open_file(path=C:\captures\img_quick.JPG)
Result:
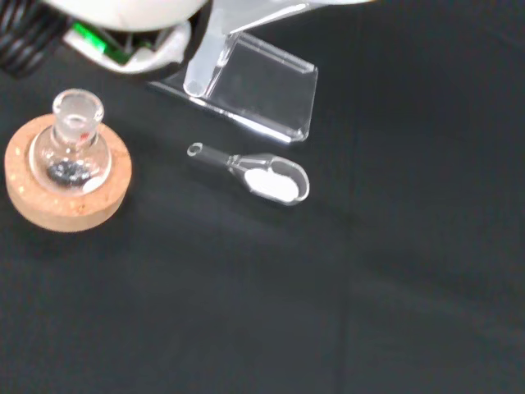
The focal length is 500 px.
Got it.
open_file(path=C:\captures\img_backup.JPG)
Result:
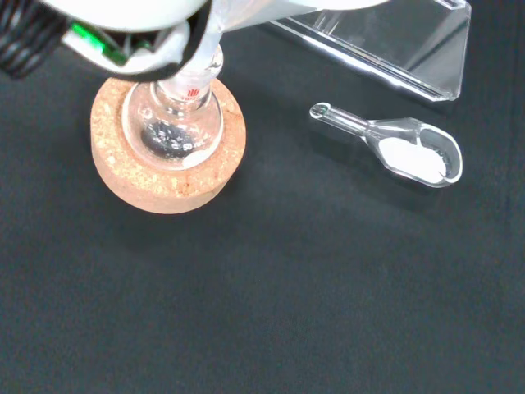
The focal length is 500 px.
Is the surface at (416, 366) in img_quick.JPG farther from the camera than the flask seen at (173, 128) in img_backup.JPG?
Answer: Yep
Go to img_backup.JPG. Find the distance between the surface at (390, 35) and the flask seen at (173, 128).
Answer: 19.9 cm
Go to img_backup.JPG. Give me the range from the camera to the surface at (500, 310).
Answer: 32.3 cm
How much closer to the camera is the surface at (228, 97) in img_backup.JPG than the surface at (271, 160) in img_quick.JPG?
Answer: 13.8 cm
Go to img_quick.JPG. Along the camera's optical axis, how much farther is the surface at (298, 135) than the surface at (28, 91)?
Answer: 8.8 cm
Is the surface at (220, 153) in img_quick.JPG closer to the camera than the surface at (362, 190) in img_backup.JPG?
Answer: Nope
